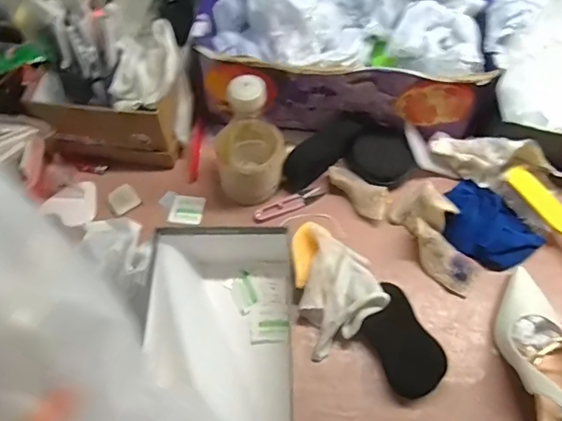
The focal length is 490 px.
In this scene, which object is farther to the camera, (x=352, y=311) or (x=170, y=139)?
(x=170, y=139)

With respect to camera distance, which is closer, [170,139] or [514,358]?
[514,358]

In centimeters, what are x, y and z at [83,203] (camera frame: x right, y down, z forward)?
(-27.3, -0.9, 67.1)

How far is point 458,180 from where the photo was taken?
27.26 inches

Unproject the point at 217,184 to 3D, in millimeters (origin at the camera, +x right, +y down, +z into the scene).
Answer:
(-91, -38, 695)

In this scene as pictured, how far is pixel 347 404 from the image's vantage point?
54.2 centimetres

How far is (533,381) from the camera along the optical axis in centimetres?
50.4

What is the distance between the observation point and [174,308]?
55.0 centimetres

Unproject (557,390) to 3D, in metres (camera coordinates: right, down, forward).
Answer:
(0.275, 0.179, 0.483)

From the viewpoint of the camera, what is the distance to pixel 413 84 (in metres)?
0.627

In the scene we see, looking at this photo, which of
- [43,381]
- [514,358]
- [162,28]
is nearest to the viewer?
[43,381]

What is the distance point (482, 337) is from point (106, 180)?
0.546 metres

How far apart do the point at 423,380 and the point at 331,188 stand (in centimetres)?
27.8

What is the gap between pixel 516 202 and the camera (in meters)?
0.656

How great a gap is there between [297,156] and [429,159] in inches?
7.43

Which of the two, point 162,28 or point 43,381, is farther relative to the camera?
point 162,28

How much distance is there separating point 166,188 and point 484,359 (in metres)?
0.467

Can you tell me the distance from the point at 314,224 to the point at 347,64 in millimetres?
212

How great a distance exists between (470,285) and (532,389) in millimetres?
145

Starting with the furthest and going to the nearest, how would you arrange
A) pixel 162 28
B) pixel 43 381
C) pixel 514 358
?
pixel 162 28, pixel 514 358, pixel 43 381

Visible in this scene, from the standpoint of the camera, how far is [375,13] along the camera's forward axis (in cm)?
68.6

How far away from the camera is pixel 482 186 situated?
0.674 metres

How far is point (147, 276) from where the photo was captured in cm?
53.3
